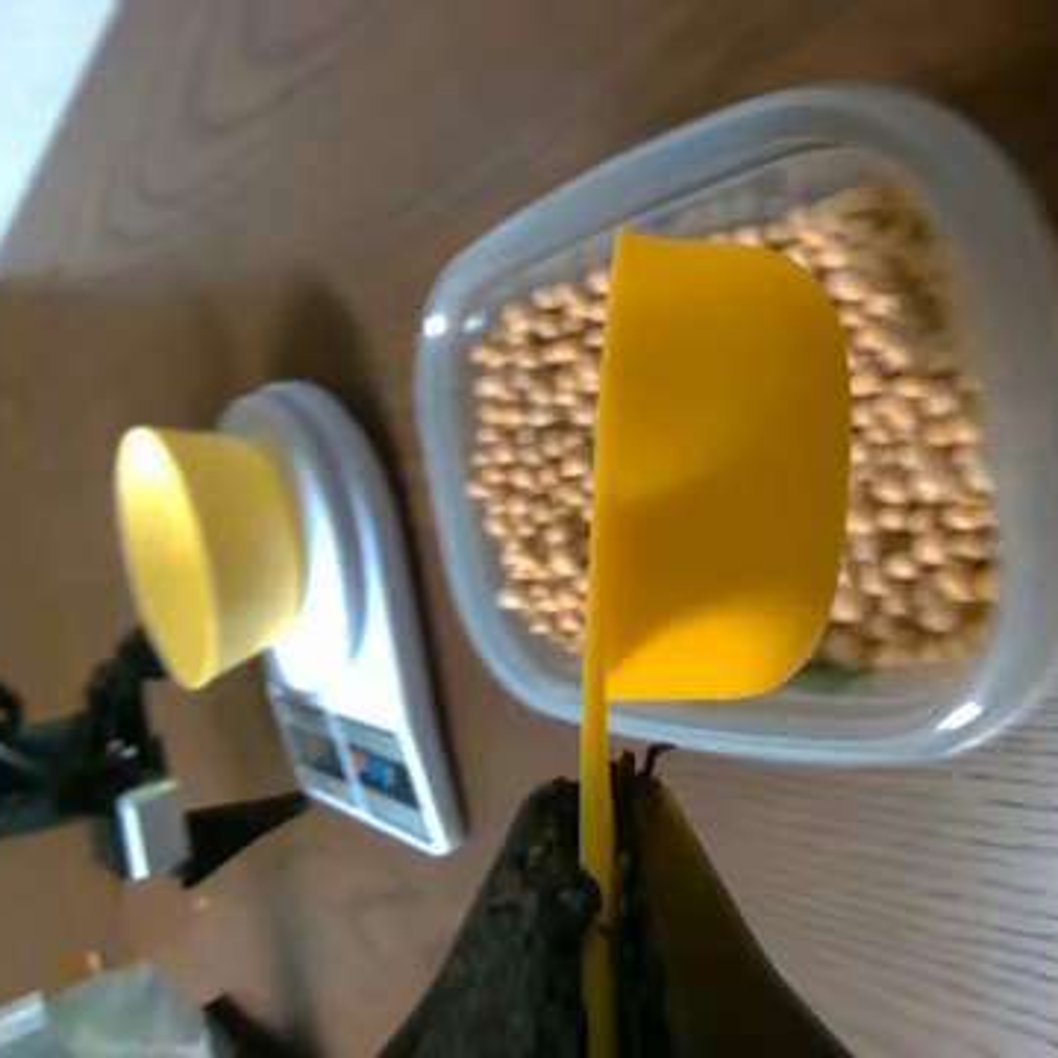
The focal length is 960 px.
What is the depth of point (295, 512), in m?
0.416
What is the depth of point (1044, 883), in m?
0.222
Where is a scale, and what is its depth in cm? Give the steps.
Pixel: (345, 662)
Edges: (287, 384), (377, 828)
Size in the image = √((377 − 287)² + (828 − 384)²) = 453 px
Physical size ≈ 21.9 cm
Distance from the camera = focal length × physical size / size in the image = 960 × 21.9 / 453 = 46.4 cm
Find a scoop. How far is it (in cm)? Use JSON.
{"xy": [724, 424], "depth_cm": 11.1}
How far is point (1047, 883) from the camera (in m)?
0.222
